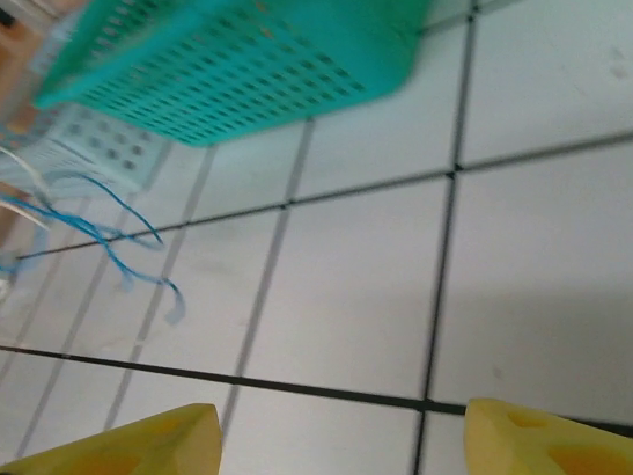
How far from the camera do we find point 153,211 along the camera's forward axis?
365 mm

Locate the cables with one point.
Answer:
(88, 235)

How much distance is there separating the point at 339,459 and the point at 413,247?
0.294ft

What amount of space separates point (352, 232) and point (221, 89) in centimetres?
11.4

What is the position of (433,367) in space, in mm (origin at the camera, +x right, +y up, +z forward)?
(43, -47, 163)

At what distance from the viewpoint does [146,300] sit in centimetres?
30.9

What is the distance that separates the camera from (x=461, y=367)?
0.157 meters

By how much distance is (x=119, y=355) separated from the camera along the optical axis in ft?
0.975

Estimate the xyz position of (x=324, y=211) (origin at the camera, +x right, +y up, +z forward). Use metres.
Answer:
(0.004, 0.013, 0.240)

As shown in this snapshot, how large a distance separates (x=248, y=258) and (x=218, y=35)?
0.115 m

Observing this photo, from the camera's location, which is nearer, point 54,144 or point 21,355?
point 54,144

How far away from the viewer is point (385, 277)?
0.195 metres

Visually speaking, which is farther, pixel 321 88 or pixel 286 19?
pixel 321 88

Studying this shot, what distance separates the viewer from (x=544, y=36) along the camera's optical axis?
20.4 cm

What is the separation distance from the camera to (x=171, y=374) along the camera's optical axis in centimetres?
25.4

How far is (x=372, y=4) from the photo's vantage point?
20.3cm

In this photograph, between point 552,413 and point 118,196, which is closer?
point 552,413

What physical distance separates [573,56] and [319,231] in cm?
13.6
